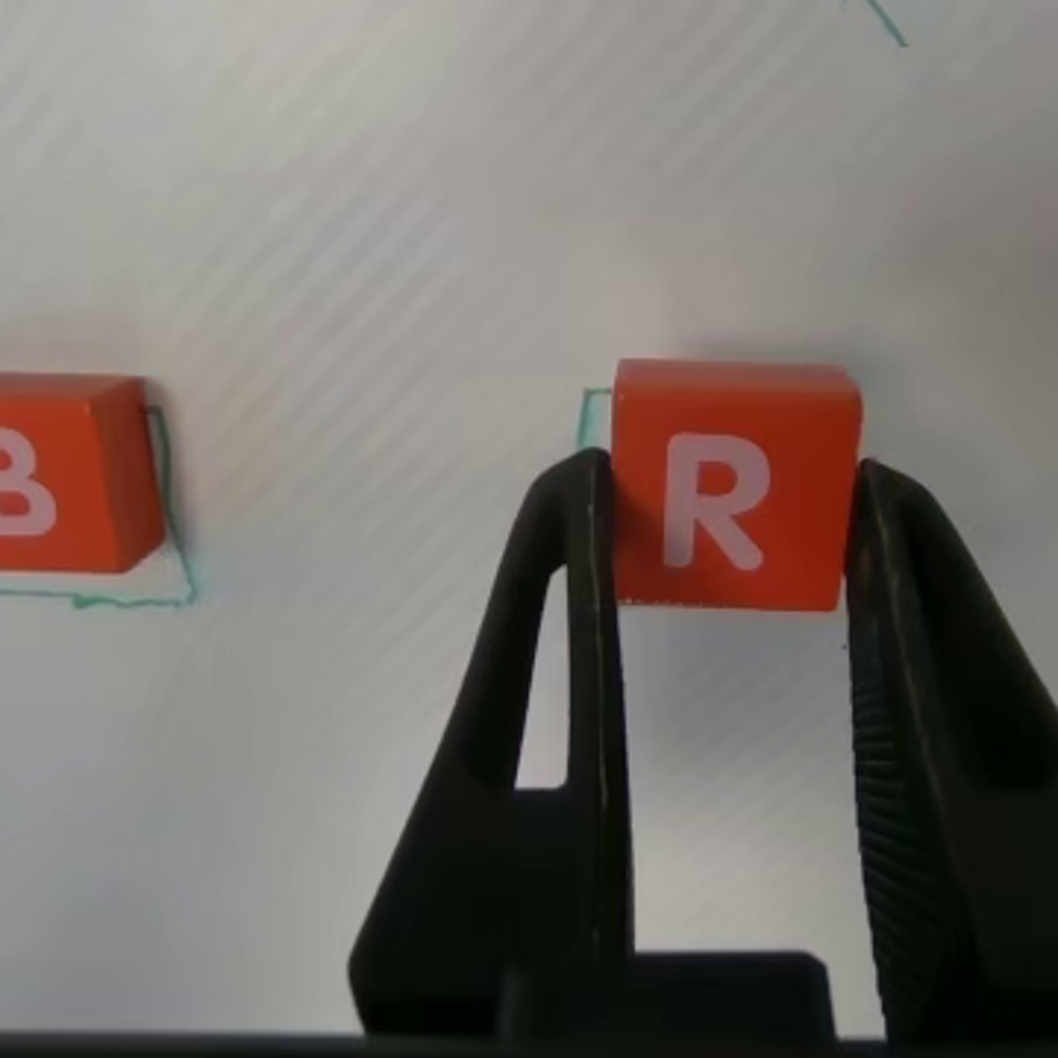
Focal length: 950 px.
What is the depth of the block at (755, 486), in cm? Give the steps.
True size ~ 2.9 cm
Edges: (616, 481), (851, 490)
Size in pixels = sqrt((851 - 616)**2 + (490 - 481)**2) = 235 px
Distance = focal length * true size / size in pixels = 950 * 2.9 / 235 = 11.7 cm
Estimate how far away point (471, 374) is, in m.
0.153
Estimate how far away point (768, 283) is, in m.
0.147
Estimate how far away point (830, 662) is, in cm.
17.1
